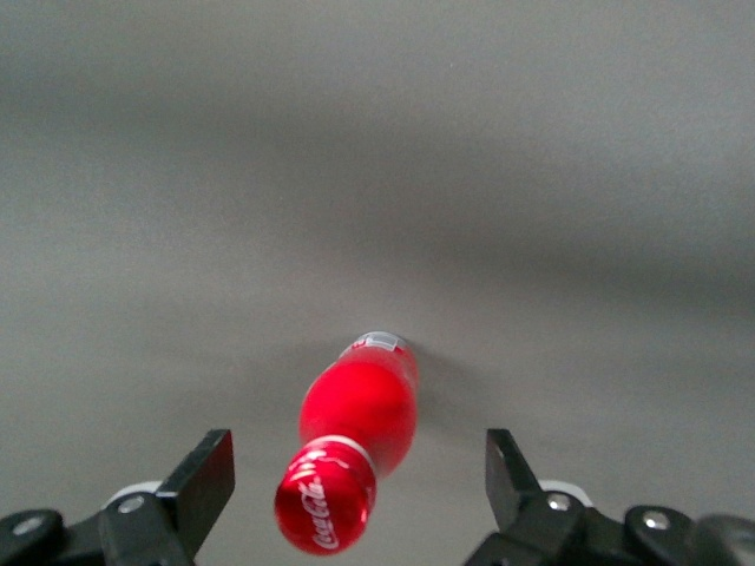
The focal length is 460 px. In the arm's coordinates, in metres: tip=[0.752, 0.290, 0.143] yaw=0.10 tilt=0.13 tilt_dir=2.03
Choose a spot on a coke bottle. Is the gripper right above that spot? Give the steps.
Coke bottle: pixel (354, 414)
Spot straight below the gripper: (354, 439)
Gap right in the image ≈ -0.001 m
Gap up in the image ≈ 0.007 m
Image right, in the arm's axes = (cos(yaw), sin(yaw)) = (cos(0.10), sin(0.10)) = (0.995, 0.100)
Image up, in the arm's axes = (-sin(yaw), cos(yaw)) = (-0.100, 0.995)
Move = gap right × image right + gap up × image up = -0.001 × (0.995, 0.100) + 0.007 × (-0.100, 0.995) = (-0.002, 0.007) m
Goal = tip + move = (0.752, 0.290) + (-0.002, 0.007) = (0.750, 0.297) m
Length of the move = √((-0.002)² + 0.007²) = 0.007 m
Lined up (within 0.02 m)? 0.007 < 0.02, so yes
